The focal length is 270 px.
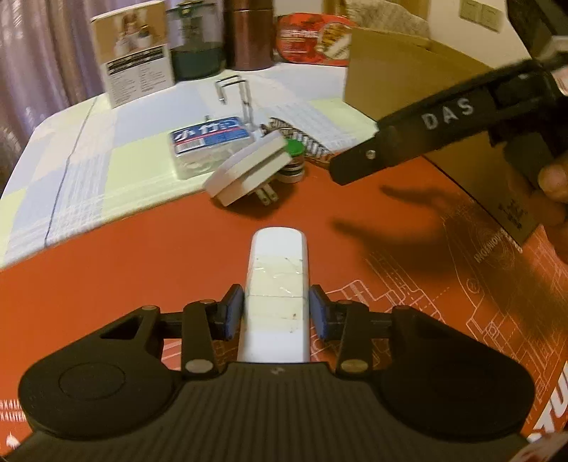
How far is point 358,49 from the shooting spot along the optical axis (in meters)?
0.298

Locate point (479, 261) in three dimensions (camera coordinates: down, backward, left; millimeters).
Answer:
(31, -185, -181)

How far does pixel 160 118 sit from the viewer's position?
34.1 cm

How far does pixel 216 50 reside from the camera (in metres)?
0.432

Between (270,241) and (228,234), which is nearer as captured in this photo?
(270,241)

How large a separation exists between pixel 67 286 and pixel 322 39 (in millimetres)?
635

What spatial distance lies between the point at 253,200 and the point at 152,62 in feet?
1.212

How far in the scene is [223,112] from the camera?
0.346 meters

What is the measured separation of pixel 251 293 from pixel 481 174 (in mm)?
260

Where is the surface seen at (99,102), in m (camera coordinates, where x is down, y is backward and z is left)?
(-0.255, -0.412, 0.367)

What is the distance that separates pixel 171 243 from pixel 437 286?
0.210 m

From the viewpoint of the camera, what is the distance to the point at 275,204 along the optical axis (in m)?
0.228

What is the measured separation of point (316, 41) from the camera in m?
0.489

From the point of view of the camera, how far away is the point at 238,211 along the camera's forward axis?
22.2cm

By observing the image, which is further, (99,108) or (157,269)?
(99,108)

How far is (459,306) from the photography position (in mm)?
159

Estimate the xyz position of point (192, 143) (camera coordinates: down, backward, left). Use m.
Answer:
(-0.079, -0.237, 0.082)

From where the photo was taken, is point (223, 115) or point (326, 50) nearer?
point (223, 115)

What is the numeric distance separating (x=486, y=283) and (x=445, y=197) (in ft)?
0.346

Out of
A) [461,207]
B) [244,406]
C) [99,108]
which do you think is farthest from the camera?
[99,108]

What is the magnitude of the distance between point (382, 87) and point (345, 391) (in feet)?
1.159

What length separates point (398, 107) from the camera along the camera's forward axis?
0.290 meters

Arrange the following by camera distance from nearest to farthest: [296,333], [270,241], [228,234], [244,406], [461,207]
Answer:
[244,406] → [296,333] → [270,241] → [228,234] → [461,207]
